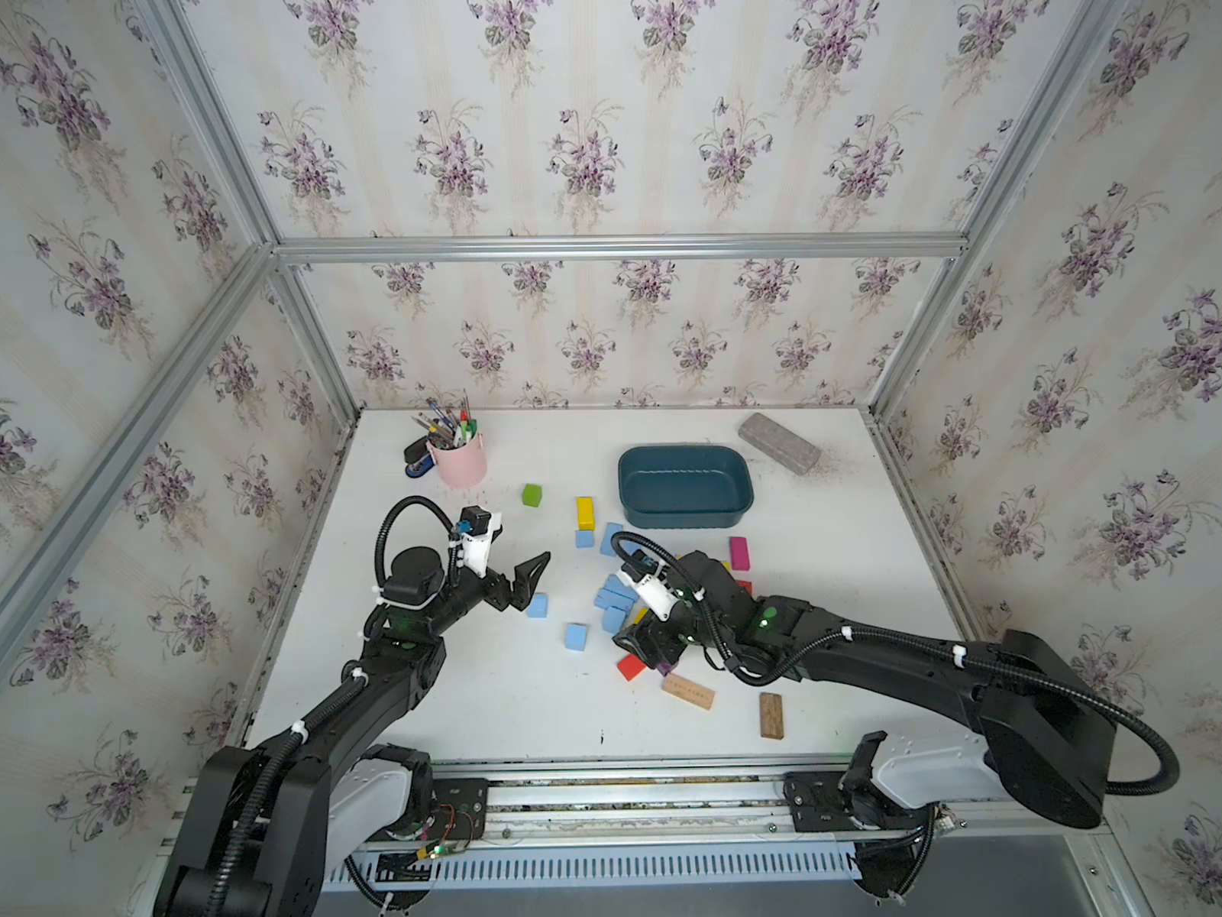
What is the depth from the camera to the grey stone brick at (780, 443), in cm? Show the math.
Actual size ~ 16.5 cm
Opposite edges: (745, 422), (816, 464)
Size in the image = sqrt((816 - 745)**2 + (464 - 422)**2) = 82 px
Focal length ~ 560 px
Distance = focal length * actual size / size in the image = 560 * 16.5 / 82 = 112.7 cm
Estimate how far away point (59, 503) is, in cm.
59.2
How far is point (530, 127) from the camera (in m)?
0.854
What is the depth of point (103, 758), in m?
0.647
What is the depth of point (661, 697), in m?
0.845
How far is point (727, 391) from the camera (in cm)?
124.6
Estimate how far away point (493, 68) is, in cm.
79.3
